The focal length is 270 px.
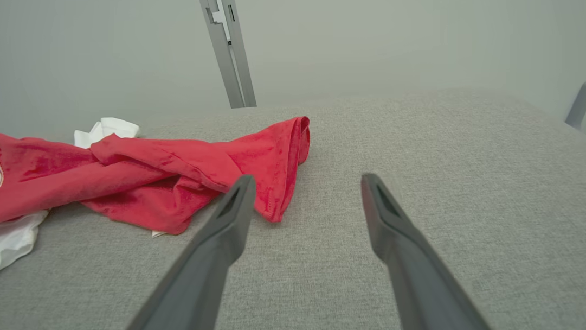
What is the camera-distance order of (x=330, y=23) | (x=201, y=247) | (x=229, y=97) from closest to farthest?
(x=201, y=247), (x=330, y=23), (x=229, y=97)

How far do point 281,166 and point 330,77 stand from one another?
21.06 inches

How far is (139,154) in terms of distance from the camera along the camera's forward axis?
0.825 ft

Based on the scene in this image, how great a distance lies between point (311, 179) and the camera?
27.1 centimetres

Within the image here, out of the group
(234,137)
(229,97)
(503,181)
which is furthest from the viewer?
(229,97)

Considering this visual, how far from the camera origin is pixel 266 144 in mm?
267

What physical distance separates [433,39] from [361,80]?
19.3cm

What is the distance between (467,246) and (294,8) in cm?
61.4

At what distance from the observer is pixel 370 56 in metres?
0.68

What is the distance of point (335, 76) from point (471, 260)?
604 mm

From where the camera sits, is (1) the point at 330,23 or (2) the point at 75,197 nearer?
(2) the point at 75,197

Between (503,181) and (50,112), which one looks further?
(50,112)

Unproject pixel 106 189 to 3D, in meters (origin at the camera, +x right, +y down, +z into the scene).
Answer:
(-0.175, 0.023, 0.253)

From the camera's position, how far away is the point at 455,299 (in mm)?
59

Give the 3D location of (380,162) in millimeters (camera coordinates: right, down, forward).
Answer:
(92, -3, 281)

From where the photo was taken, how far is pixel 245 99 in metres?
0.76

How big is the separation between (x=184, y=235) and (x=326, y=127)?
0.21m

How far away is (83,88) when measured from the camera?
76.4cm

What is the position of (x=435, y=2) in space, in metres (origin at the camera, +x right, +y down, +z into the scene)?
(0.329, -0.375, 0.598)

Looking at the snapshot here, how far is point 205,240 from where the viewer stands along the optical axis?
0.08m

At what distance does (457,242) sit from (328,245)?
0.10m

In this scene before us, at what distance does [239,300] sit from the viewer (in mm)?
187

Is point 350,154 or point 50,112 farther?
point 50,112
